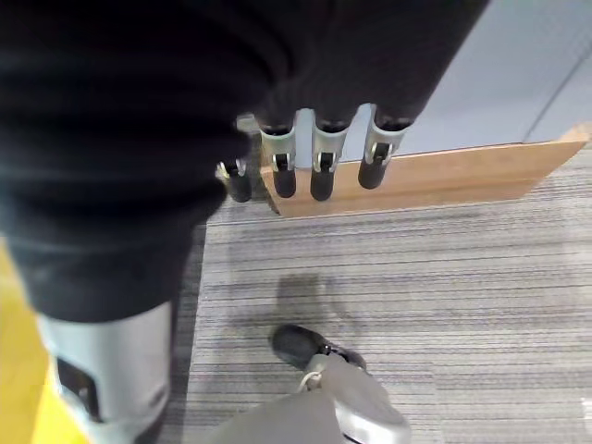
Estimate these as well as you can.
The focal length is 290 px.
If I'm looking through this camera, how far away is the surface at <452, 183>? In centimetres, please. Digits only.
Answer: 52.0
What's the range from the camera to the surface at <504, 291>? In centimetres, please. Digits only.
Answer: 54.0
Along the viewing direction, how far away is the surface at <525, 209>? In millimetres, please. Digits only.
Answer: 579
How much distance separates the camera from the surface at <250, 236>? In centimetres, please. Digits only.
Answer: 64.7
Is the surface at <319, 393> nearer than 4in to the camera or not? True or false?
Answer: false
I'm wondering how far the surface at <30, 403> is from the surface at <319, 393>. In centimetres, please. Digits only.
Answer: 42.6
